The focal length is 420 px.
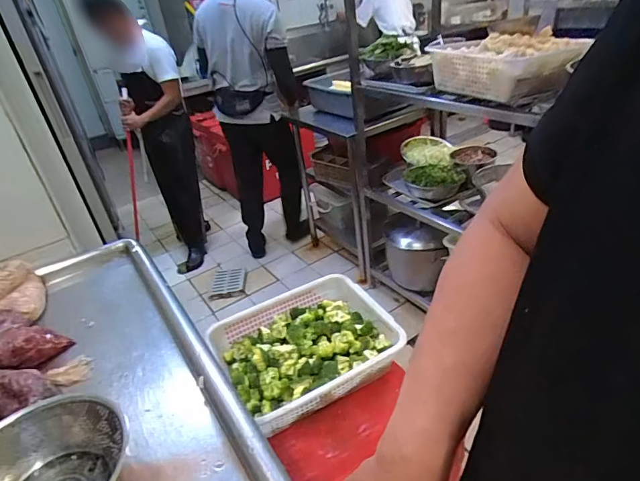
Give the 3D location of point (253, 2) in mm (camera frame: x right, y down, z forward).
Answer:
(-239, -851, 1498)

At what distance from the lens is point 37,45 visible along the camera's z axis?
1.86 meters

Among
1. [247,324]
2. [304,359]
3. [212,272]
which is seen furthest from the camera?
[212,272]

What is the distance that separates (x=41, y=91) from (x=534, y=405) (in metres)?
1.28

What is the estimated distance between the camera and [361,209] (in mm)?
2112

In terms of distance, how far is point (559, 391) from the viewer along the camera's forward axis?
0.34 m

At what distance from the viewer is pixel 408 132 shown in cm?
188.0

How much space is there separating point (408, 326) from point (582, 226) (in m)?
1.64

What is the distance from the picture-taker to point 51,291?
1031 millimetres

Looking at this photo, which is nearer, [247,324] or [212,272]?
[247,324]

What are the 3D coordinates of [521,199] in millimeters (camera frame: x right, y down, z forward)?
(163, -33, 338)

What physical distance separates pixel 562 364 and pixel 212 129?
8.737ft

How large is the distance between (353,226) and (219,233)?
856 mm

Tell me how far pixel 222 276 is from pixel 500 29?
1.67m

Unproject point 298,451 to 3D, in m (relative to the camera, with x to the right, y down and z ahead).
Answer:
(-0.045, 0.439, 0.872)

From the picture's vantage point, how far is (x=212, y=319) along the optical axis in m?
2.01

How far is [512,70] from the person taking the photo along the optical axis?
1.07 metres

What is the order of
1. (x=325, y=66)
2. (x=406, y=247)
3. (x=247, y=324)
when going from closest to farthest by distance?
(x=247, y=324) < (x=406, y=247) < (x=325, y=66)

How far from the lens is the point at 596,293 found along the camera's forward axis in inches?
13.22

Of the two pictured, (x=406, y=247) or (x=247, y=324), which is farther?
(x=406, y=247)

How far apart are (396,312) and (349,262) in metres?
0.42

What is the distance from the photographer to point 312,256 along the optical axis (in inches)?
92.05

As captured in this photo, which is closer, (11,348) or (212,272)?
(11,348)
